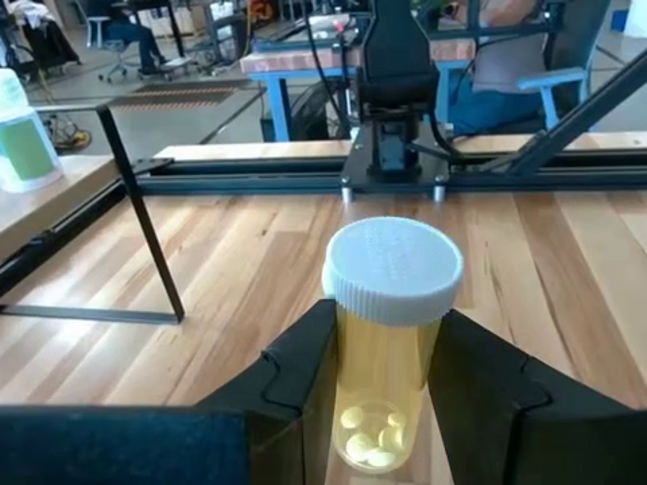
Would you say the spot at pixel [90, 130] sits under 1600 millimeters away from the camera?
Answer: Nope.
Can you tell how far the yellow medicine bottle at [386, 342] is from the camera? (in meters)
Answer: Roughly 0.087 meters.
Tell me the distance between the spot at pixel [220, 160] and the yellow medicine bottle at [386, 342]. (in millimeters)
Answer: Roughly 588 millimeters.
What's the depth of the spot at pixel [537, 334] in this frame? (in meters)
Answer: Roughly 0.311 meters.
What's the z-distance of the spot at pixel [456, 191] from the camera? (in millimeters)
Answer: Roughly 511 millimeters.
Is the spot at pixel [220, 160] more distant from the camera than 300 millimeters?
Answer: Yep.
